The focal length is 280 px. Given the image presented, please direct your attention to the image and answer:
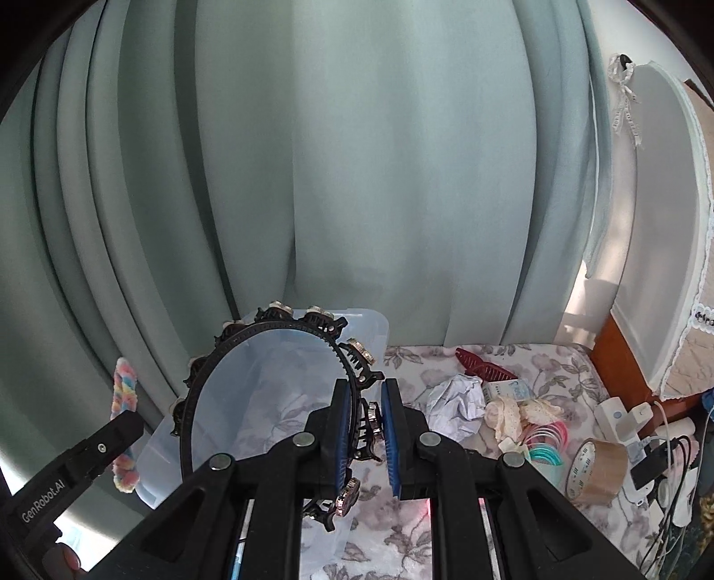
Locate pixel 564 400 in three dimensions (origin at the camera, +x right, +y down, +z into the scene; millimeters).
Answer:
(347, 148, 355)

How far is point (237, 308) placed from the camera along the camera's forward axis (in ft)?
1.685

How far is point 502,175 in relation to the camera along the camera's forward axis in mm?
285

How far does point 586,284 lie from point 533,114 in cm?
33.6

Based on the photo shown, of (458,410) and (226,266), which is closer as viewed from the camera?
(458,410)

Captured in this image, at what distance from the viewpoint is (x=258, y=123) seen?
31.8 centimetres

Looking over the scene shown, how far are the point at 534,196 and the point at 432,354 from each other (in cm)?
33.2

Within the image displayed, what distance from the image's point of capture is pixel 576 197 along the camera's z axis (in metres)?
0.276

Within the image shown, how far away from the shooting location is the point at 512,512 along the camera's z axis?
0.152ft

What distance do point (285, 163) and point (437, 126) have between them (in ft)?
0.752

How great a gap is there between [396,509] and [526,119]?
20.16 inches

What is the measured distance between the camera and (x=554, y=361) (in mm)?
430

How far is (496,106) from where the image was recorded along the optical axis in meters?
0.234

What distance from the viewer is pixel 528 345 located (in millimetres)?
473

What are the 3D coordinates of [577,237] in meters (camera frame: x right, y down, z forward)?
(0.339, -0.119, 0.318)

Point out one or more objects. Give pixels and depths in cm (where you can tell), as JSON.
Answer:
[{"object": "floral cloth", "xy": [527, 357], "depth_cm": 45.6}, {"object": "grey-green curtain", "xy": [357, 178], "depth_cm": 33.7}, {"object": "red hair clip", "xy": [482, 368], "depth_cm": 42.2}, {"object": "lace scrunchie", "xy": [513, 414]}, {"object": "tape roll", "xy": [596, 469]}]

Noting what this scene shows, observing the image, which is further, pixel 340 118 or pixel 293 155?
pixel 293 155

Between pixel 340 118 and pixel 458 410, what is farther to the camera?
pixel 458 410
